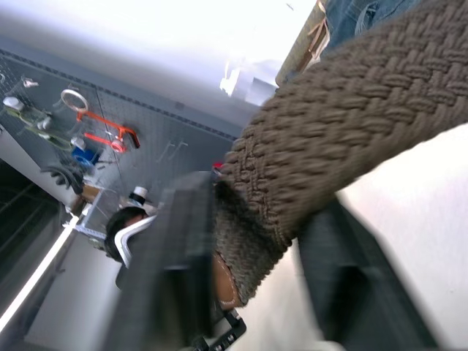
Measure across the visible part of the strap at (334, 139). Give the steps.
Physical size ≈ 3.0 cm
Edge pixels: (288, 82), (363, 174)
Size in pixels = √((363 − 288)² + (174 − 82)²) = 119 px
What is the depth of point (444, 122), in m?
0.062
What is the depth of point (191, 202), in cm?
7.1
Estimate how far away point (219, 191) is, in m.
0.084
